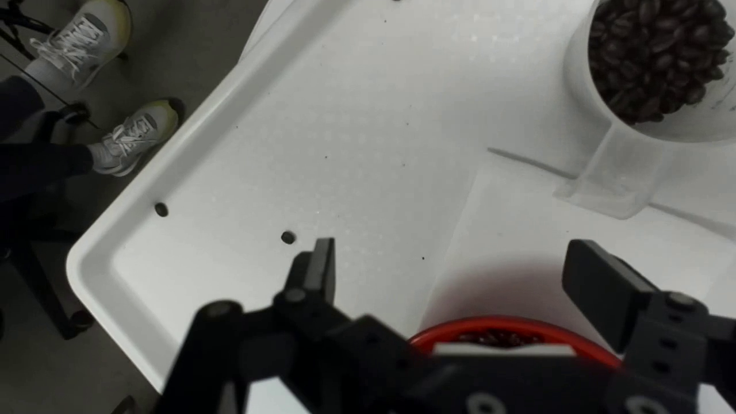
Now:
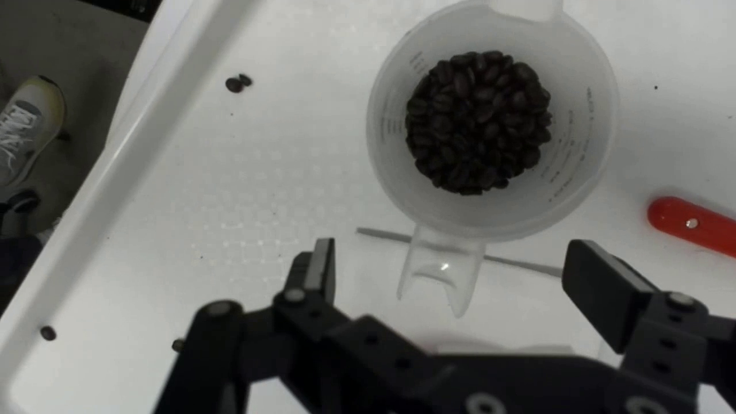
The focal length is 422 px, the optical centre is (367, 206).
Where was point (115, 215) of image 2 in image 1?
[250, 104]
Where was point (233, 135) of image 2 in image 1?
[383, 42]
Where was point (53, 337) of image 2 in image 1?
[165, 213]
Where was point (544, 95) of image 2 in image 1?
[728, 32]
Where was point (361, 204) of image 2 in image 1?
[497, 125]
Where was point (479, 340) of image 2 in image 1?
hidden
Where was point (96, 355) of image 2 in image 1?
[204, 237]
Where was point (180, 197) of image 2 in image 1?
[317, 96]
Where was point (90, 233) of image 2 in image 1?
[227, 117]
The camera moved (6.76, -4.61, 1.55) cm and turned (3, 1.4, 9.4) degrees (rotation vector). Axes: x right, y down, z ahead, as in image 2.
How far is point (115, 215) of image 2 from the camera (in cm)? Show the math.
Match in image 1: (250, 104)
Lens distortion: small
With the camera's turn undone = (250, 104) rotated by (-3, -1.4, -9.4) degrees = (227, 148)
Parallax in x = 227 − 115 = 112 px
Pixels from centre = 227 − 367 = -140 px
Depth = (focal length × move right − pixels from centre × move ahead) ÷ parallax = (422 × 6.76 − (-140) × 1.55) ÷ 112 = (2852.72 − (-217)) ÷ 112 = 3069.72 ÷ 112 = 27.4 cm
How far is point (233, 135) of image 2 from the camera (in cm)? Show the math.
Match in image 1: (383, 42)
Lens distortion: small
With the camera's turn undone = (383, 42) rotated by (-3, -1.4, -9.4) degrees = (348, 67)
Parallax in x = 348 − 233 = 115 px
Pixels from centre = 348 − 367 = -19 px
Depth = (focal length × move right − pixels from centre × move ahead) ÷ parallax = (422 × 6.76 − (-19) × 1.55) ÷ 115 = (2852.72 − (-29.45)) ÷ 115 = 2882.17 ÷ 115 = 25.1 cm
